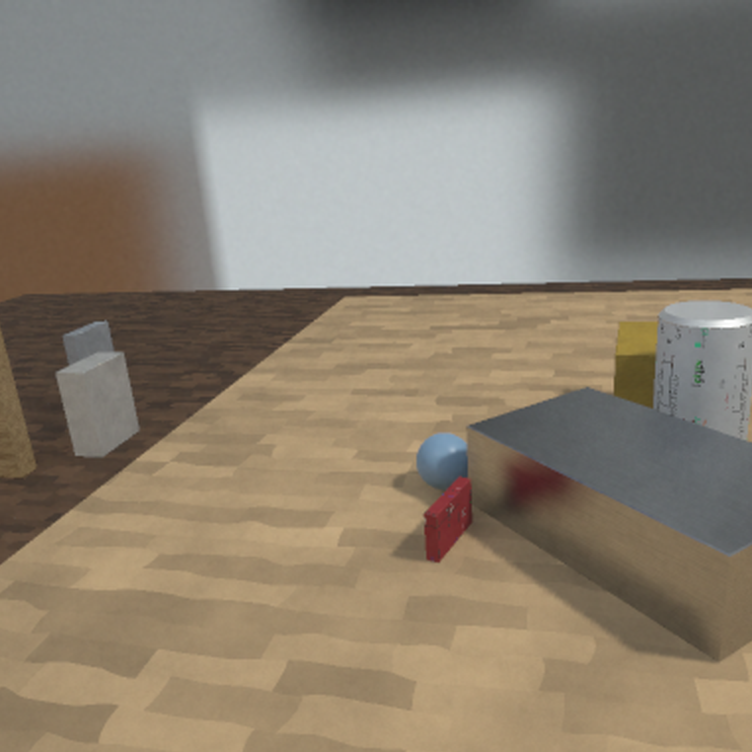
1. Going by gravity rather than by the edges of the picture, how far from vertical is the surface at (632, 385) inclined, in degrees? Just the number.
0
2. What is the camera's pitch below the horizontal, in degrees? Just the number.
19
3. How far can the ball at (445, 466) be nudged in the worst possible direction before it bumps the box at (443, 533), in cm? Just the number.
3.0
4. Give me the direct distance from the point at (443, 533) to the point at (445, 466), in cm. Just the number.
7.5
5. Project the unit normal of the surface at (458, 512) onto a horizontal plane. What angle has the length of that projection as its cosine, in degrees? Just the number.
0
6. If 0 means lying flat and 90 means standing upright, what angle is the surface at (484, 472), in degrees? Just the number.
90
